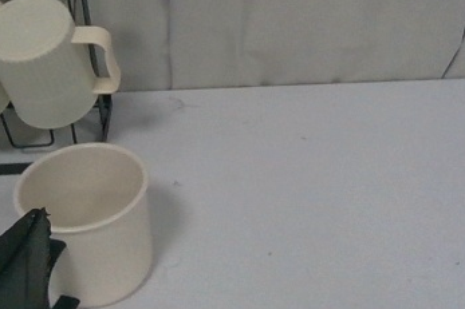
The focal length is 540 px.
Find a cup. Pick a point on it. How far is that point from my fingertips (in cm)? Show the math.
Where the fingertips would meet: at (243, 211), depth ≈ 10.0 cm
Cup: at (89, 186), depth ≈ 43.1 cm
Forward = object depth - fingertip depth = 43.1 - 10.0 = 33.1 cm
Right of the fingertips ≈ -9.9 cm
Down from the fingertips ≈ 5.4 cm
Distance = √(forward² + right² + down²) = √(33.1² + (-9.9)² + 5.4²) = 35.0 cm
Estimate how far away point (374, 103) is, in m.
0.62
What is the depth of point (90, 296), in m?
0.39
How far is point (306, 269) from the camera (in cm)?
41.5
